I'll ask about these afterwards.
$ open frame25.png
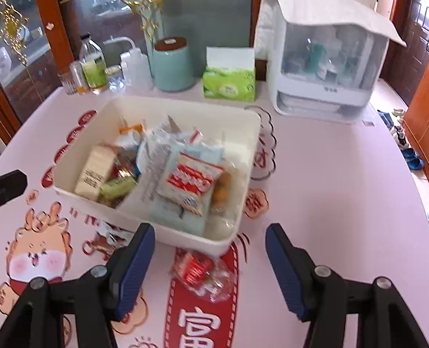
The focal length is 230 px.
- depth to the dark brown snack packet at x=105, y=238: 30.9cm
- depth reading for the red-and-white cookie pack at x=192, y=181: 29.7cm
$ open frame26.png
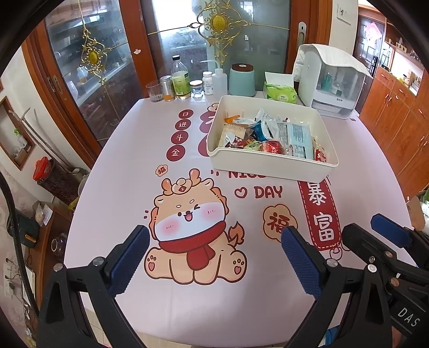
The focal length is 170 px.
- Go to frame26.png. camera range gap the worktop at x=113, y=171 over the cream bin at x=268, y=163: 9.3cm
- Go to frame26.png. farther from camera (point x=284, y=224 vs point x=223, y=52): point x=223, y=52
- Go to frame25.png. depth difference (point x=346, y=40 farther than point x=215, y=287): 6.4cm
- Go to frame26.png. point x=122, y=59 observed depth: 54.9cm
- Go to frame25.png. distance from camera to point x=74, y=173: 35.0cm
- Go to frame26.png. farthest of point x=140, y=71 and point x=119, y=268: point x=140, y=71
